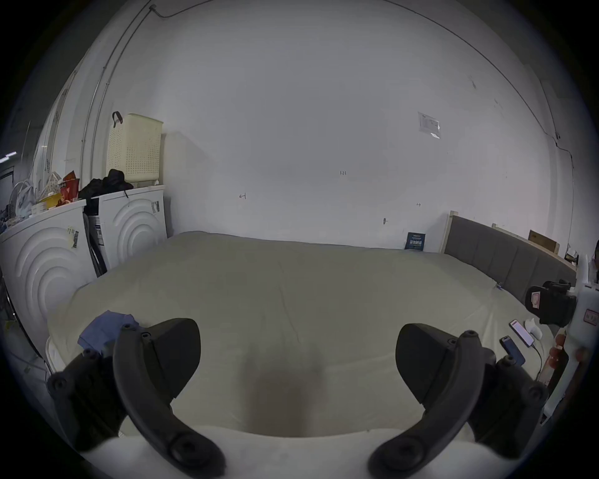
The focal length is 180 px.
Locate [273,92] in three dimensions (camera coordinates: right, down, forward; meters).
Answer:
(-0.176, -0.981, 0.901)

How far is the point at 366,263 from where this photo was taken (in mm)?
850

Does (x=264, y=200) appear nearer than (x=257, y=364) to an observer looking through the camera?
No

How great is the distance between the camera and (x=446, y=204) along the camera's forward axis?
3.564 ft

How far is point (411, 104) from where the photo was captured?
34.38 inches

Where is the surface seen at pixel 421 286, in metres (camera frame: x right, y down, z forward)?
(0.528, 0.202, 0.638)

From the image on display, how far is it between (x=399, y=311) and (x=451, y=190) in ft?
4.048

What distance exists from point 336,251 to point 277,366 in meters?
0.763

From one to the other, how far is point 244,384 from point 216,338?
0.472ft

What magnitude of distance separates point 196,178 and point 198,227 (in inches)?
14.13

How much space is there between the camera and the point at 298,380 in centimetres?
28.0

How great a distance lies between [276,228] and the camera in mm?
1169

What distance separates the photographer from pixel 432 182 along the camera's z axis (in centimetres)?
104.5

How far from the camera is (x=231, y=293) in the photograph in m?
0.535

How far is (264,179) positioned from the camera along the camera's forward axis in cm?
108.1

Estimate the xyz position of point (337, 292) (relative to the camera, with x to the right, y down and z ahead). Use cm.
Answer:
(13.3, 18.4, 60.2)

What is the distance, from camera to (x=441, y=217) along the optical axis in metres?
1.119

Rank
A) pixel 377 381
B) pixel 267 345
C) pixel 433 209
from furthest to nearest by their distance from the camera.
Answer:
pixel 433 209, pixel 267 345, pixel 377 381

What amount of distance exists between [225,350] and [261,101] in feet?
4.312

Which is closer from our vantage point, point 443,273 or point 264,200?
point 443,273

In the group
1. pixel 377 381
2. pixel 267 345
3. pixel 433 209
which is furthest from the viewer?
pixel 433 209

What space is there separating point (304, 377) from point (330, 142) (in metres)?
1.164

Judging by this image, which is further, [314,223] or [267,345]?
[314,223]
